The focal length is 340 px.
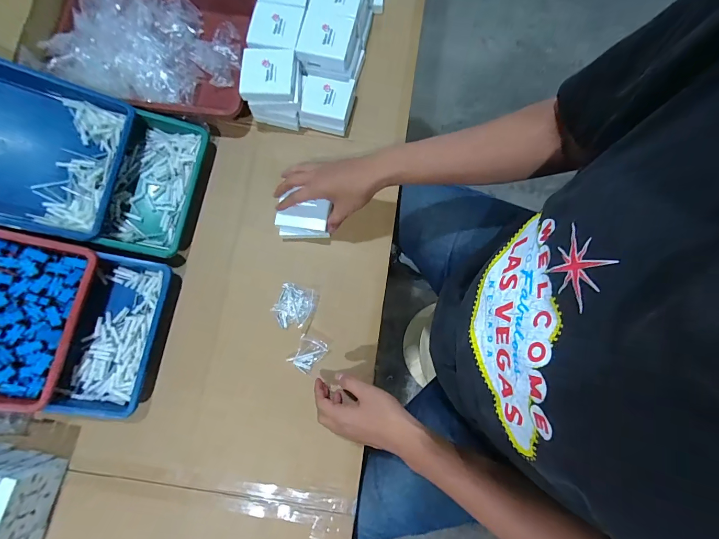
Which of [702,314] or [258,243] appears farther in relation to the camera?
[258,243]

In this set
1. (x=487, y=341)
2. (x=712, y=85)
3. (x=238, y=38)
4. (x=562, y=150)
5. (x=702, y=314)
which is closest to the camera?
(x=702, y=314)

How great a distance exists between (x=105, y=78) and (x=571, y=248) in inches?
29.29

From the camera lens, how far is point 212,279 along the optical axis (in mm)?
587

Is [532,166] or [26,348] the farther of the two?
[26,348]

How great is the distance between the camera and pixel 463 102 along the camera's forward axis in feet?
4.957

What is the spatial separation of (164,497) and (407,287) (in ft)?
3.046

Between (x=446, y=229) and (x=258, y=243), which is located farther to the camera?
(x=446, y=229)

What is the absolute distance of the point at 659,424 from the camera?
182 mm

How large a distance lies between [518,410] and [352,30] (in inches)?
25.18

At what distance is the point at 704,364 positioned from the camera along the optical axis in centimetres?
16.6

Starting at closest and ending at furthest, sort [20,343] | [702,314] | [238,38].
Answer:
[702,314]
[20,343]
[238,38]

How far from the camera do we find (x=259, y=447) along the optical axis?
53.0 centimetres

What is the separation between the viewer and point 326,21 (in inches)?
23.10

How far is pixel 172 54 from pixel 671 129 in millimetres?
745

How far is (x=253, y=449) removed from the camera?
1.735ft

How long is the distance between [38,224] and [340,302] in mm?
479

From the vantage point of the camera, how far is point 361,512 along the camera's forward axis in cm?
53.5

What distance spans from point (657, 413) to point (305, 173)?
0.486m

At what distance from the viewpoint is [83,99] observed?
55.2 cm

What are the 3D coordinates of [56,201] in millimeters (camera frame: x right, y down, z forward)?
(-477, -108, 531)

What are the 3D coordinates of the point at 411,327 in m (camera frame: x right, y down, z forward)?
(0.190, 0.215, 1.245)

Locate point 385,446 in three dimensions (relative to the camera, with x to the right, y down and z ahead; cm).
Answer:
(3.4, 22.5, 43.0)
